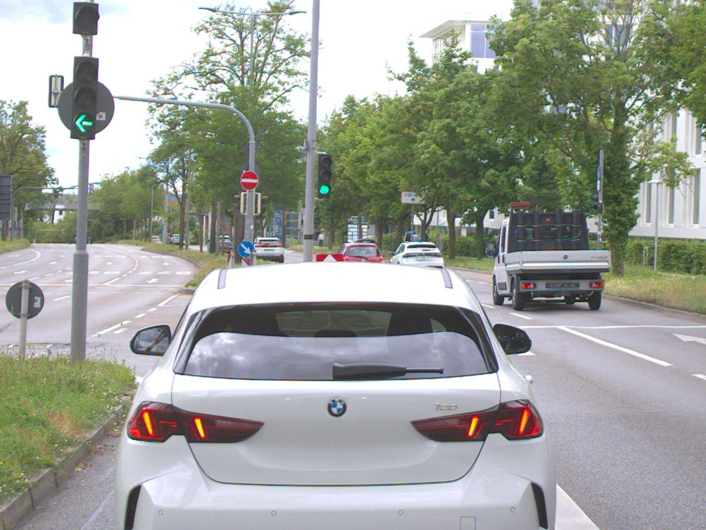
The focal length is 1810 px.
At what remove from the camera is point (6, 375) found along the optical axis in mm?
17033

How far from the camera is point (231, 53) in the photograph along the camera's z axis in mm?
75681

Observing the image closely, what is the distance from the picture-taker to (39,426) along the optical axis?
40.9ft

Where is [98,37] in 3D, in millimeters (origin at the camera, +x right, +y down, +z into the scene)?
(-2626, -2336, 18686)

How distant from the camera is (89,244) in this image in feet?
62.2

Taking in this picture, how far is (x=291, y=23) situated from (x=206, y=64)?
12.9 feet

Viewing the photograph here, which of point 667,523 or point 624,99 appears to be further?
point 624,99

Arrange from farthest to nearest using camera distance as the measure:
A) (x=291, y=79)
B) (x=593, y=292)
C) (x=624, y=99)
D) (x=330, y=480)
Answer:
1. (x=291, y=79)
2. (x=624, y=99)
3. (x=593, y=292)
4. (x=330, y=480)

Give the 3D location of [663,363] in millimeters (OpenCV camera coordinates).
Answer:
(4107, 1293, 23863)

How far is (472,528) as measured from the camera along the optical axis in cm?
653

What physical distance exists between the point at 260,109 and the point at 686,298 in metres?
23.7

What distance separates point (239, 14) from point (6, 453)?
65366 mm

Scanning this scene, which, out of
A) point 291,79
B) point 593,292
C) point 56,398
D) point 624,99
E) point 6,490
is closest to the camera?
point 6,490

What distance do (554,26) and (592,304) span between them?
2150cm

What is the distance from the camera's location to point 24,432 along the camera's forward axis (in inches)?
473

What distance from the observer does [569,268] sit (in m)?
40.1

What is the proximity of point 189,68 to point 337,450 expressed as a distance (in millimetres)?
69025

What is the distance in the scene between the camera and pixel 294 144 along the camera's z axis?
61.8m

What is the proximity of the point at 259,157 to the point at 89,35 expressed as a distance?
42439 millimetres

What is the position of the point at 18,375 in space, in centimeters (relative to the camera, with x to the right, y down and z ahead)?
(-316, 103, 1712)

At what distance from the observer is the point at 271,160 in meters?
60.8

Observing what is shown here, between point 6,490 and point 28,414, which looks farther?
point 28,414

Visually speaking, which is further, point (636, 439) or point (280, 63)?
point (280, 63)
